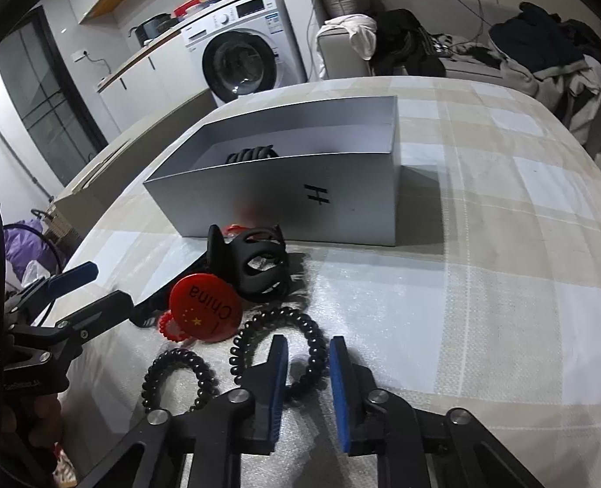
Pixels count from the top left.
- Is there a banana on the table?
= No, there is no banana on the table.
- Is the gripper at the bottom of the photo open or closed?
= Open
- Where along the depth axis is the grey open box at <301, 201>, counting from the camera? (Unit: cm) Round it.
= 16
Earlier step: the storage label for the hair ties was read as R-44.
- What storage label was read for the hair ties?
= R-44
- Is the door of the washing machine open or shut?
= The washing machine door is shut.
